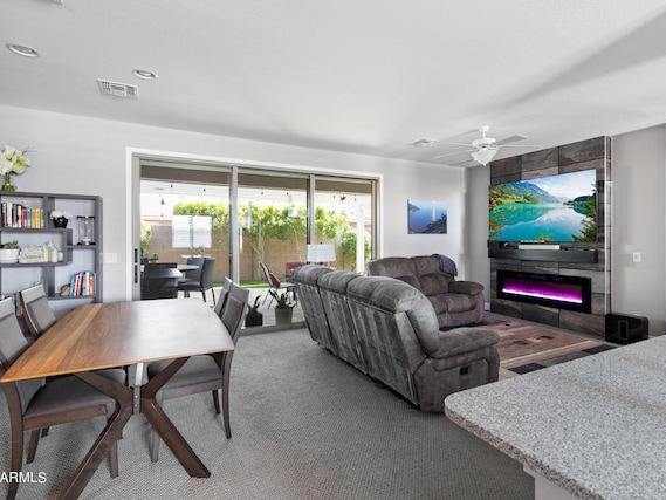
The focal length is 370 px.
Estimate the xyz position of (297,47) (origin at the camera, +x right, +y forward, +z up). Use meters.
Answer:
(-0.25, 2.65, 1.47)

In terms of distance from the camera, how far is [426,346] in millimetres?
2543

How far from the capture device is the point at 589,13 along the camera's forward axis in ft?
7.28

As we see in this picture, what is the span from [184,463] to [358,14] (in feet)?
9.31

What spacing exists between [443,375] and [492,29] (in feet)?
7.82

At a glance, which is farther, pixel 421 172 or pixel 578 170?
pixel 421 172

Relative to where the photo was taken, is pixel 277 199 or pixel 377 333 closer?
pixel 377 333

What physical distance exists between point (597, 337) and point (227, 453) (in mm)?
4948

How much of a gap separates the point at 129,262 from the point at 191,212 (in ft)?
3.23

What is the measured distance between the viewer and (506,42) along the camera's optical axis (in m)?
2.56

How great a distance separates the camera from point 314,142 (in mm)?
5113

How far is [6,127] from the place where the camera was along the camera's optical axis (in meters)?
3.79

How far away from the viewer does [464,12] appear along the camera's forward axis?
2229mm

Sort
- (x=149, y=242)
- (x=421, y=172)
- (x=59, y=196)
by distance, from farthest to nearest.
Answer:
(x=421, y=172) > (x=149, y=242) > (x=59, y=196)

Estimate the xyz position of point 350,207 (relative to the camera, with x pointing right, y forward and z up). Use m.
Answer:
(0.30, 6.08, 0.70)

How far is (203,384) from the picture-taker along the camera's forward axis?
92.1 inches

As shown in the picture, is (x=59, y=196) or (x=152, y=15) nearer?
(x=152, y=15)

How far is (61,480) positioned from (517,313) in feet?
19.7

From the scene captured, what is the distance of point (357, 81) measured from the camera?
3177 mm

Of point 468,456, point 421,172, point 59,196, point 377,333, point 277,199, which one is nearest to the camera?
point 468,456

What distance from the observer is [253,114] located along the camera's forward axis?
158 inches

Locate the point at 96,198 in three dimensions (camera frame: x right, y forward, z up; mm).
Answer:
(-2586, 4035, 564)

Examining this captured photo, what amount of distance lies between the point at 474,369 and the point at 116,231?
4.07 meters
